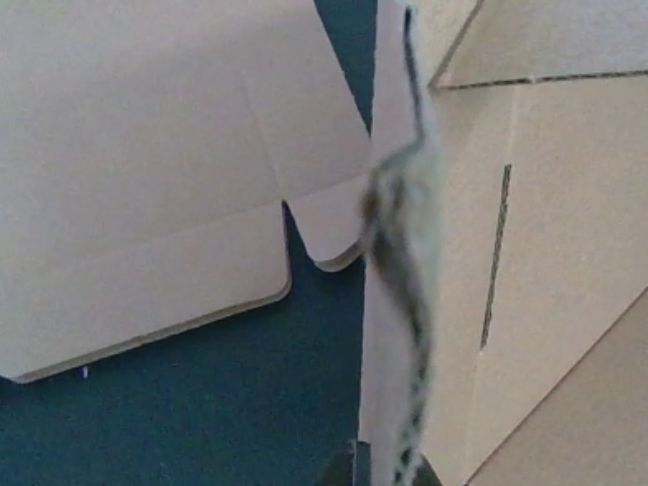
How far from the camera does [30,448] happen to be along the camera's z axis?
1.126ft

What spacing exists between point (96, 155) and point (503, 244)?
30.5 centimetres

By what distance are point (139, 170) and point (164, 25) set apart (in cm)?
11.2

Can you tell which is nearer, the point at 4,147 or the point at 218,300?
the point at 218,300

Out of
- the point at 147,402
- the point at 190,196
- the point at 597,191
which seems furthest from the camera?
the point at 190,196

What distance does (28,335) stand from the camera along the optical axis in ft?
1.177

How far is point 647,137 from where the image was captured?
227 millimetres

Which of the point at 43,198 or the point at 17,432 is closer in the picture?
the point at 17,432

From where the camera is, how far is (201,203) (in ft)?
1.268

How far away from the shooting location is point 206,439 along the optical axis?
0.336 meters

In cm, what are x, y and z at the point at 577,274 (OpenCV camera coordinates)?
(8.8, 1.1, 22.0)

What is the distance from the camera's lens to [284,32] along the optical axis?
0.433 meters

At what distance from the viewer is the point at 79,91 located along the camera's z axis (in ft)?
1.408

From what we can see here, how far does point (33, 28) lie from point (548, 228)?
0.397m

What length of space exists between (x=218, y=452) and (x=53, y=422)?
0.090 m

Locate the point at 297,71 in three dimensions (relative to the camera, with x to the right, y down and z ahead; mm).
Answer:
(-16, -109, 419)

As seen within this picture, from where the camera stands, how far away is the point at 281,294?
358mm

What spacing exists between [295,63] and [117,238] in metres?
0.156

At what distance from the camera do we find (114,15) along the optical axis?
0.452 metres

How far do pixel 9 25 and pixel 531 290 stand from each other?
1.357 ft

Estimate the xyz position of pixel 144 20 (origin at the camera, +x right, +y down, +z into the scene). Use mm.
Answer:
(-120, -149, 448)

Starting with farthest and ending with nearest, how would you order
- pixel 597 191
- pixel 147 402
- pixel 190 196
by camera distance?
pixel 190 196 > pixel 147 402 > pixel 597 191

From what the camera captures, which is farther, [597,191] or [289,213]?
[289,213]
